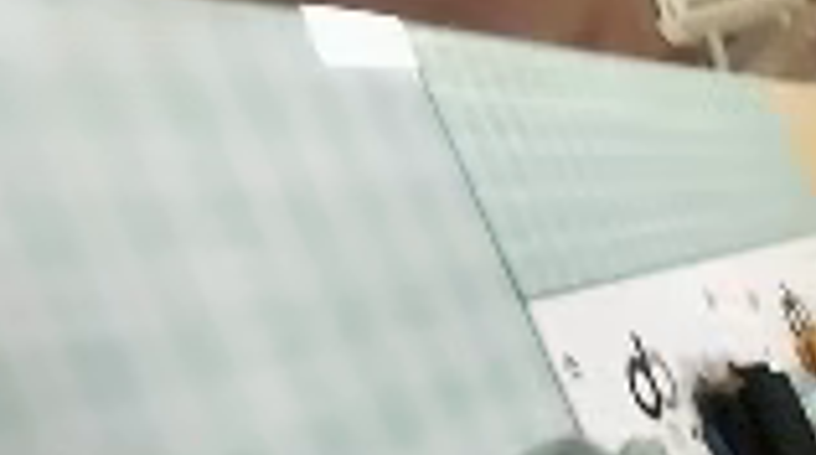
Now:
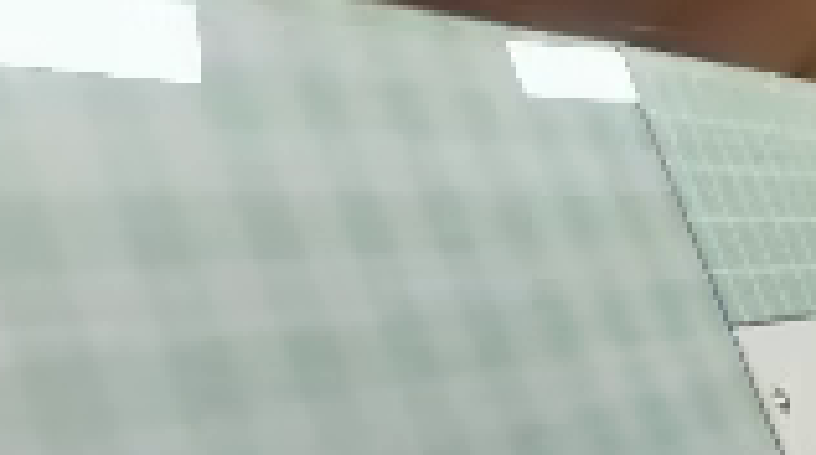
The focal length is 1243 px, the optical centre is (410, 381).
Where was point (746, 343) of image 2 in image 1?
[538, 315]
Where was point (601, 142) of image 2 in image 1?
[387, 122]
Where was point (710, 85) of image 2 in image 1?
[491, 60]
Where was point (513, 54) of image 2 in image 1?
[295, 37]
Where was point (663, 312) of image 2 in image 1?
[456, 289]
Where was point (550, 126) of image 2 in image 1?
[335, 109]
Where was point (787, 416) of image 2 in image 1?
[579, 382]
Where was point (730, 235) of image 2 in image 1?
[517, 208]
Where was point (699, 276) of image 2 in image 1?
[488, 249]
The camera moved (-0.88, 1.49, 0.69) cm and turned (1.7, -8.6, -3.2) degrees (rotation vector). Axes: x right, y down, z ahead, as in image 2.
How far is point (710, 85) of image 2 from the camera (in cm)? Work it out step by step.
Match in image 1: (491, 60)
Lens distortion: small
With the camera's turn undone = (491, 60) rotated by (-1.7, 8.6, 3.2) degrees = (698, 103)
Disparity in y = 103 - 85 = 18 px
Pixels from centre = 103 - 381 = -278 px
Depth = (focal length * move down - pixels from centre * move ahead) / disparity = (1243 * 1.49 - (-278) * 0.69) / 18 = (1852.07 - (-191.82)) / 18 = 2043.89 / 18 = 113.5 cm
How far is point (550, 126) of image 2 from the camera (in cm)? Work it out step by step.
Match in image 1: (335, 109)
Lens distortion: small
With the camera's turn undone = (335, 109) rotated by (-1.7, 8.6, 3.2) degrees = (536, 148)
Disparity in y = 148 - 126 = 22 px
Pixels from centre = 148 - 381 = -233 px
Depth = (focal length * move down - pixels from centre * move ahead) / disparity = (1243 * 1.49 - (-233) * 0.69) / 22 = (1852.07 - (-160.77)) / 22 = 2012.84 / 22 = 91.5 cm
